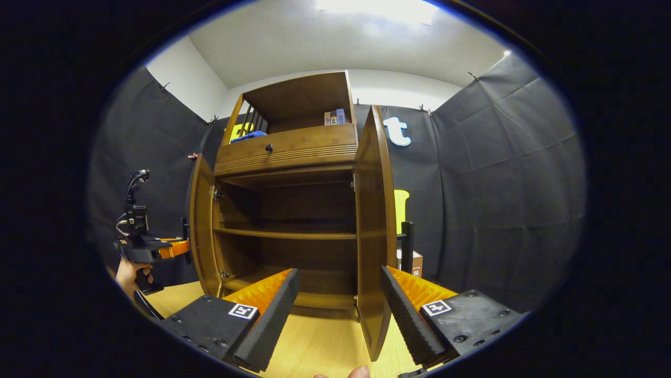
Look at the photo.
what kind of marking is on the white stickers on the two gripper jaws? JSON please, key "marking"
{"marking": "black and white square fiducial-style pattern"}
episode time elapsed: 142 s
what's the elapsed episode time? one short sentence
The elapsed episode time is 142 s.
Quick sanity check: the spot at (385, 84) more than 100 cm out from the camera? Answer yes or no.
yes
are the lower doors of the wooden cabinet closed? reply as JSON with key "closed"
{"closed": "no"}
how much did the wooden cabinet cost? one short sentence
I can't tell the cabinet's price from a photo.
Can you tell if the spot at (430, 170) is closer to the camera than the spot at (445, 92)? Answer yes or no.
yes
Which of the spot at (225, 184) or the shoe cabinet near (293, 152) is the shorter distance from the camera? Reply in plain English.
The closer one is the shoe cabinet near (293, 152).
